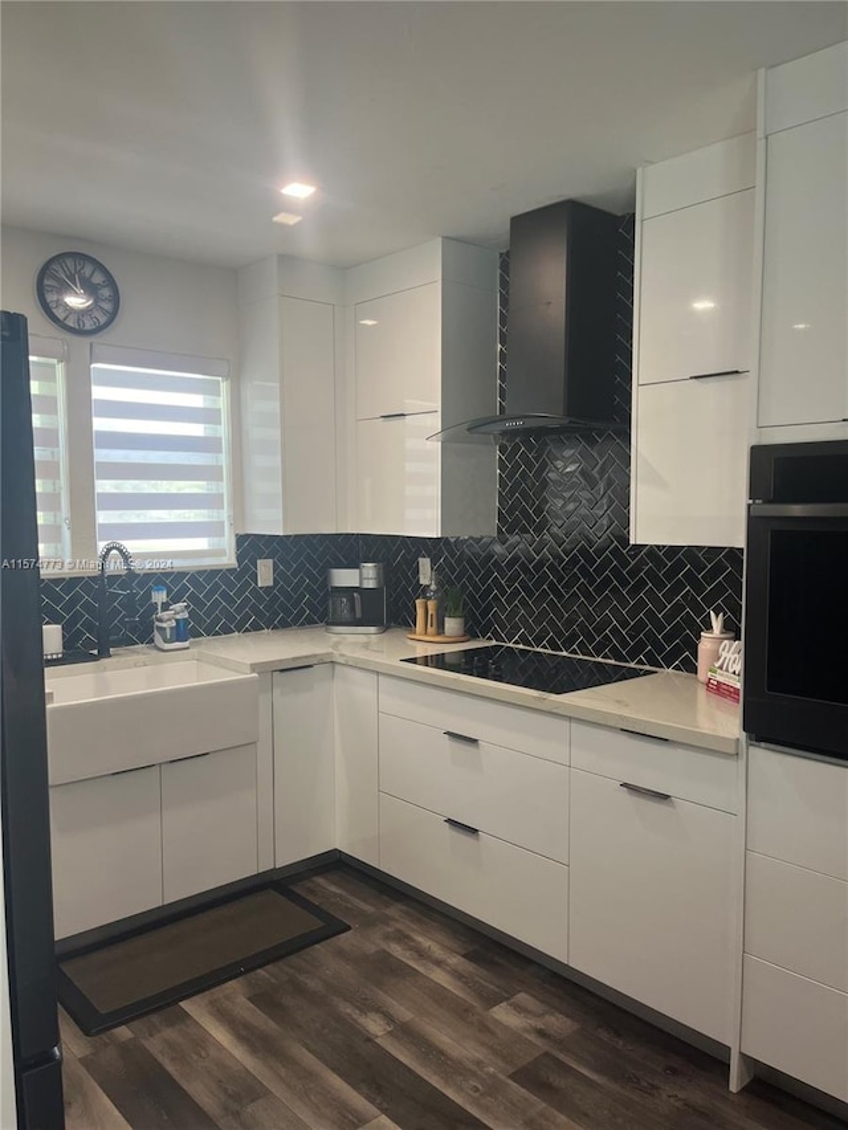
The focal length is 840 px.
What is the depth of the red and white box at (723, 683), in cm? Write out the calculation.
Endpoints: (707, 678), (740, 691)
Real size ≈ 10.4 cm
Apparent size = sqrt((740 - 707)^2 + (691 - 678)^2) = 35 px
Distance from the camera = focal length * real size / apparent size = 840 * 10.4 / 35 = 249.6 cm
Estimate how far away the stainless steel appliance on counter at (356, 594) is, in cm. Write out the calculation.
Endpoints: (363, 563), (363, 634)
Real size ≈ 31.9 cm
Apparent size = 634 - 563 = 71 px
Distance from the camera = focal length * real size / apparent size = 840 * 31.9 / 71 = 377.4 cm
